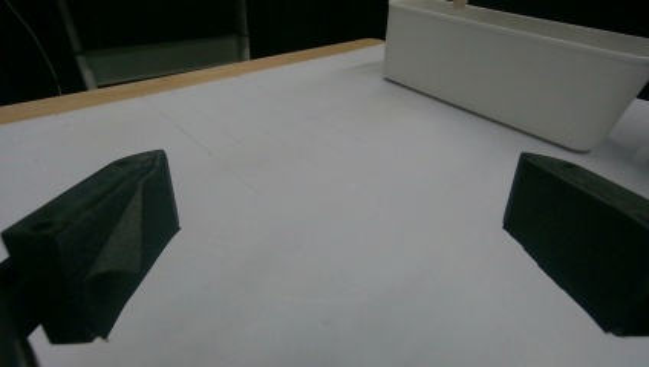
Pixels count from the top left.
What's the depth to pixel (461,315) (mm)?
Looks like 177 mm.

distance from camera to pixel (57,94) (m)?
Looks like 1.445 m.

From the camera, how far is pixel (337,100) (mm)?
Looks like 399 mm.

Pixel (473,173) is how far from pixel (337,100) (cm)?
18.3 cm or so.

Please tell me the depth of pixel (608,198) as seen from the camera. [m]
It's about 0.065 m away.

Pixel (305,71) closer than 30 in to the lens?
yes

